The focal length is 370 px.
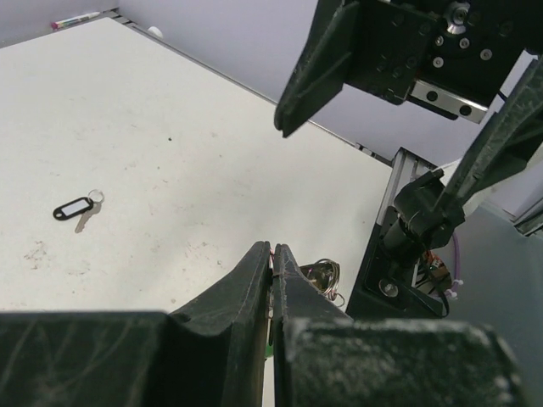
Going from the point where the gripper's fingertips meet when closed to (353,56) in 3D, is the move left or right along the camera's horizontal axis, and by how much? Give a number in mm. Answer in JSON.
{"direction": "right", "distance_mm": 47}

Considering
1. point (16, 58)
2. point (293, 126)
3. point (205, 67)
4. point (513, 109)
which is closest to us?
point (513, 109)

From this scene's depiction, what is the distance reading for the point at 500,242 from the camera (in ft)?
2.27

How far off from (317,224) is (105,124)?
372 mm

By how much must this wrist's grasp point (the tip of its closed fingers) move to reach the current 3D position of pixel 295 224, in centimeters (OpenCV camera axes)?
(3.7, 1.3, 41.6)

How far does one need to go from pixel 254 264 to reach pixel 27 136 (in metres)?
0.55

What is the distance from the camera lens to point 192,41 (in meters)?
0.85

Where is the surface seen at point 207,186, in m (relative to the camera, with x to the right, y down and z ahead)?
(-0.097, -0.025, 0.565)

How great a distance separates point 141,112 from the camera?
0.64 m

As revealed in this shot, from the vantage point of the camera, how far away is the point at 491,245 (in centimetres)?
67.8

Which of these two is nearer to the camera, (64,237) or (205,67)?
(64,237)

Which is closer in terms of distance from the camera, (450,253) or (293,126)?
(293,126)

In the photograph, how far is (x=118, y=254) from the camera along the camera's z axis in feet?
1.47

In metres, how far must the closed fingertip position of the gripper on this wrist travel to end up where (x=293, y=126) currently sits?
0.07

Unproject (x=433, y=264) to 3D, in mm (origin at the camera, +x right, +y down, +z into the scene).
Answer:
(268, 100, 592)

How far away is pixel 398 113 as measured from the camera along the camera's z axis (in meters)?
0.75

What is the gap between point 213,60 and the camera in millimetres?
859

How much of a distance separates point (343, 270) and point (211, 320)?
1.574 ft

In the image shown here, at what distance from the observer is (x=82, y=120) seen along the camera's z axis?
583 millimetres

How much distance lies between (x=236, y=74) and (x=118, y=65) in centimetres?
25.9

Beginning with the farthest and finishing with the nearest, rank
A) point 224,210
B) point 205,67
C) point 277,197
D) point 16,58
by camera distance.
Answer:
point 205,67, point 16,58, point 277,197, point 224,210

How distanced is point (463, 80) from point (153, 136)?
1.657 ft

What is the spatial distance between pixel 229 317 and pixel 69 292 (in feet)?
1.30

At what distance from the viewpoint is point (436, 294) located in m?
0.55

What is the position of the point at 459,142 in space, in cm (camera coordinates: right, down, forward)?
(38.5, -12.6, 73.4)

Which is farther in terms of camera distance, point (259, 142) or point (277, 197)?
point (259, 142)

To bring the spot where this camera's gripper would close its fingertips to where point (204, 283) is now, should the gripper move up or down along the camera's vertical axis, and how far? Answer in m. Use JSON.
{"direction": "down", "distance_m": 0.080}
